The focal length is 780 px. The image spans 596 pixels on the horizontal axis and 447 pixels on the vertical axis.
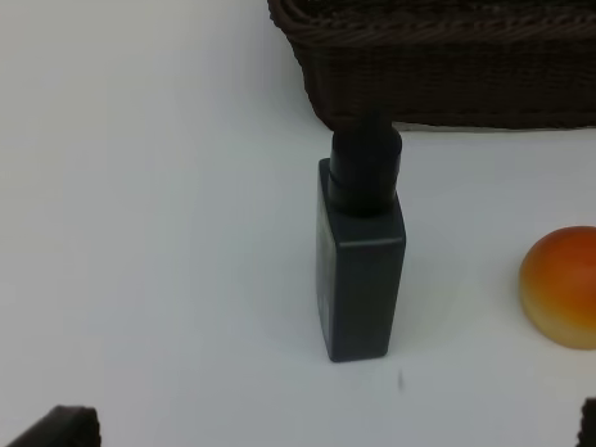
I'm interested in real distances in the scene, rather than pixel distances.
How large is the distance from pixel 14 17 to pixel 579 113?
0.455m

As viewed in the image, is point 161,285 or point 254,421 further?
point 161,285

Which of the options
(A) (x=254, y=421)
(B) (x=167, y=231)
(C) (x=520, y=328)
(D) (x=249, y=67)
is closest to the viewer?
(A) (x=254, y=421)

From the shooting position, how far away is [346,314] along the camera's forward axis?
0.388m

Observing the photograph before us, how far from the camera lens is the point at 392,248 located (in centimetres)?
34.4

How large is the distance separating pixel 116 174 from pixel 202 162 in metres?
0.058

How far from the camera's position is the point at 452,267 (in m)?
0.482

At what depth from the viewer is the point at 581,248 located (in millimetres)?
418

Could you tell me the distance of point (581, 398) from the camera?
1.388 feet

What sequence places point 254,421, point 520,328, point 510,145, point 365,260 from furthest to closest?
point 510,145 → point 520,328 → point 254,421 → point 365,260

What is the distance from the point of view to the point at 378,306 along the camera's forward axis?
38.5cm

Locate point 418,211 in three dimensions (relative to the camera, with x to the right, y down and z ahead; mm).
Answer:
(80, -8, 514)

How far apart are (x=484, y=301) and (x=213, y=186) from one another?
0.194 meters

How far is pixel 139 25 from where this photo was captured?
0.653 m

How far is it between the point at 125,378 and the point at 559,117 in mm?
349

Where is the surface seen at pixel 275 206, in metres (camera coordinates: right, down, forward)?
(-0.015, -0.012, 0.518)

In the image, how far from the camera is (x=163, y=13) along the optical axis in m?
0.664

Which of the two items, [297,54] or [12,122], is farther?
[12,122]

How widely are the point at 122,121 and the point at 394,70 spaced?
8.00 inches

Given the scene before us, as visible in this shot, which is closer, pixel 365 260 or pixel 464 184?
pixel 365 260

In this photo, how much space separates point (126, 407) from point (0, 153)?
0.742 feet

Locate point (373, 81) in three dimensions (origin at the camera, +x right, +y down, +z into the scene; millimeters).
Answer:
(50, -94, 516)

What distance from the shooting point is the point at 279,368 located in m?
0.434
